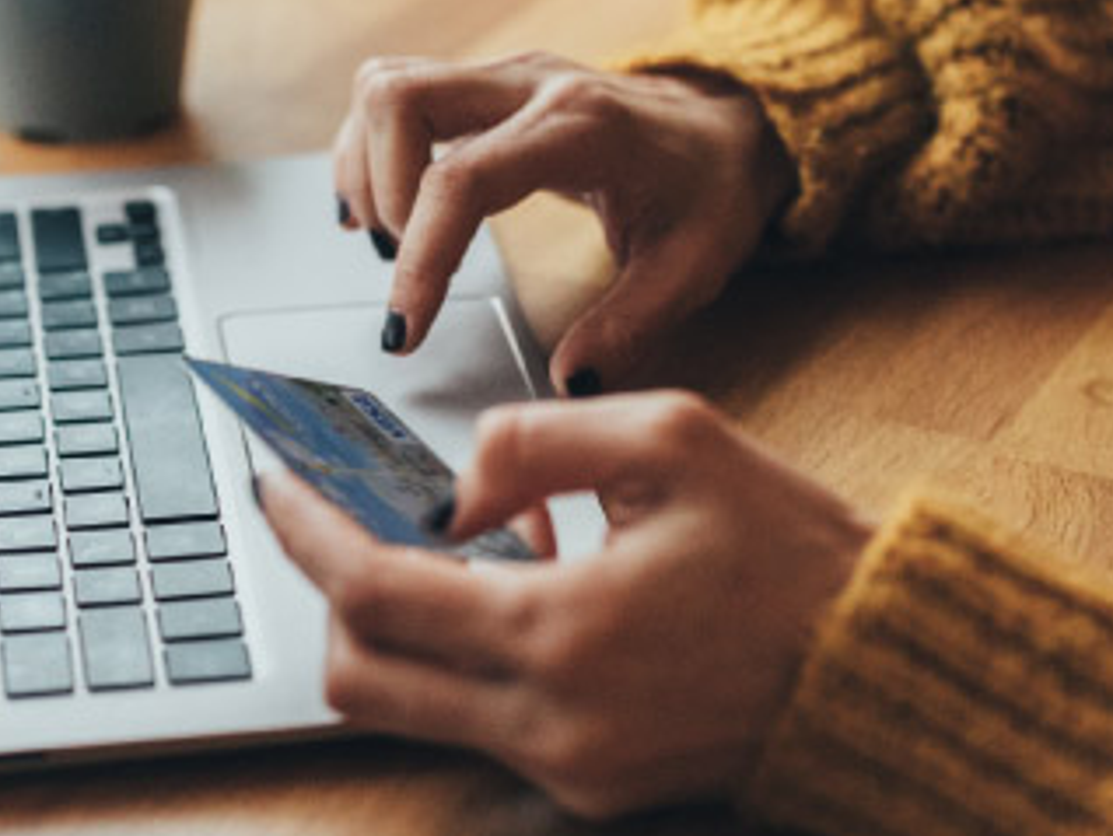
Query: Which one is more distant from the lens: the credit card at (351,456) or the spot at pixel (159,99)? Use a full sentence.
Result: For the credit card at (351,456) versus the spot at pixel (159,99), the deeper object is the spot at pixel (159,99).
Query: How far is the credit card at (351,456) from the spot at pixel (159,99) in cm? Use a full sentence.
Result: Taking depth into account, the credit card at (351,456) and the spot at pixel (159,99) are 24.0 cm apart.
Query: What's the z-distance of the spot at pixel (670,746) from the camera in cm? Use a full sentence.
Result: From the viewpoint of this photo, the spot at pixel (670,746) is 61.7 cm away.
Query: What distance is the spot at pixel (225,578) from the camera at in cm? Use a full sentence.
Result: Along the camera's viewing axis, the spot at pixel (225,578) is 66.5 cm out.
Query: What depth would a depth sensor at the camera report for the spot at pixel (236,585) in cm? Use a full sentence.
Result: As far as I can tell, the spot at pixel (236,585) is 66.4 cm from the camera.
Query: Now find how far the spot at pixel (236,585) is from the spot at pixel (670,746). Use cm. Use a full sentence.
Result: In the real scene, the spot at pixel (670,746) and the spot at pixel (236,585) are separated by 10.8 cm, point to point.
